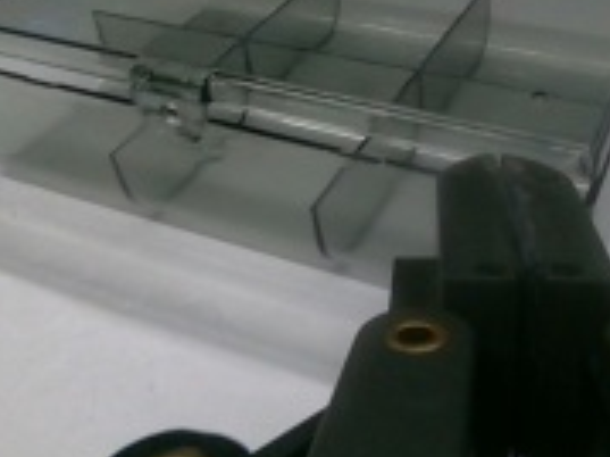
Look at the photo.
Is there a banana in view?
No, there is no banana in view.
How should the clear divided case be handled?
Grip it gently by a sturdy edge, since thin clear plastic can crack or scratch if squeezed hard.
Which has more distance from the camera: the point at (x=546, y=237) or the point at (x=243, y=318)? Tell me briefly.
The point at (x=243, y=318), it's more distant.
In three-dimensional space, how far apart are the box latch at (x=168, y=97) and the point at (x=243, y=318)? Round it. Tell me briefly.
roughly 6 centimetres
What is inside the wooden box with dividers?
The box with dividers is clear plastic, not wooden, and its visible compartments look empty.
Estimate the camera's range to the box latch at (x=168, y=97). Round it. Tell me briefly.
The box latch at (x=168, y=97) sits about 17 centimetres away.
